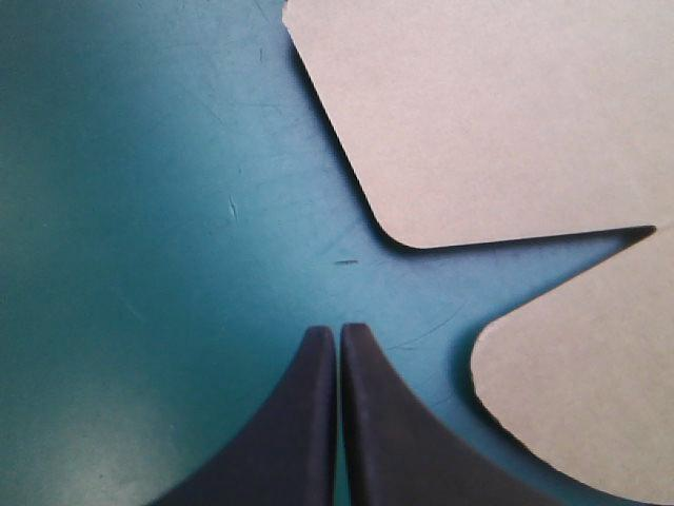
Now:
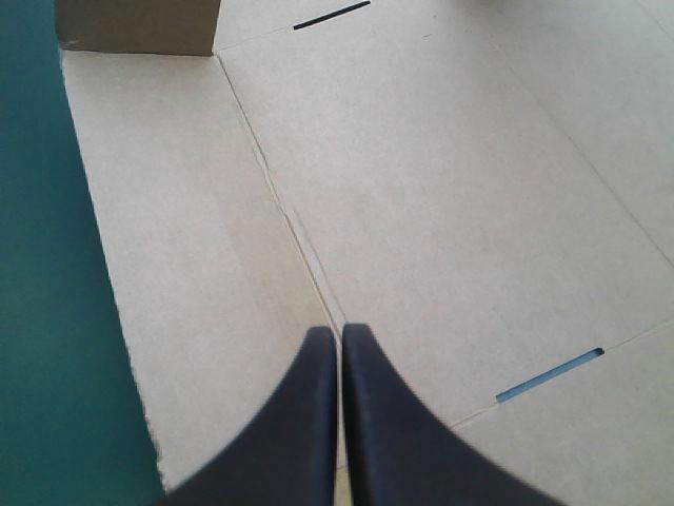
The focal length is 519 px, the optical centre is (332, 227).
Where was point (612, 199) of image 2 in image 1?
out of view
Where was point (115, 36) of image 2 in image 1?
out of view
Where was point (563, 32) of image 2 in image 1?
out of view
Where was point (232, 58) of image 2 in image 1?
out of view
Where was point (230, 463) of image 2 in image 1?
on the gripper
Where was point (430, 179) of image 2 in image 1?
out of view
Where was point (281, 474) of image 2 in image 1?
on the gripper
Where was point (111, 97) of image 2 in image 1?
out of view
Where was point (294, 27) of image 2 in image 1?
out of view
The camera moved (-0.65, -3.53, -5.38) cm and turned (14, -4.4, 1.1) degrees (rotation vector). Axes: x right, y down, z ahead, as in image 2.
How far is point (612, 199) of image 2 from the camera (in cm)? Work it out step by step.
Same point in image 1: out of view, so can't triangulate
Depth ≈ 29.9 cm
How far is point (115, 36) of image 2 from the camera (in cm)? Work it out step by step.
Same point in image 1: out of view, so can't triangulate
Depth ≈ 32.9 cm
